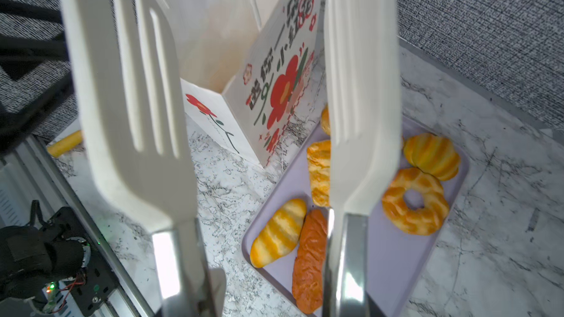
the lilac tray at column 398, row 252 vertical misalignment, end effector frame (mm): 218 down
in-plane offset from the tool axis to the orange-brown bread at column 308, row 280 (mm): 55 right; 231 down
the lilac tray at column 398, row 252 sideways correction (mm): 214 right
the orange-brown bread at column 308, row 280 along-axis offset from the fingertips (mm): 151
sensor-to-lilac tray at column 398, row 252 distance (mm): 362
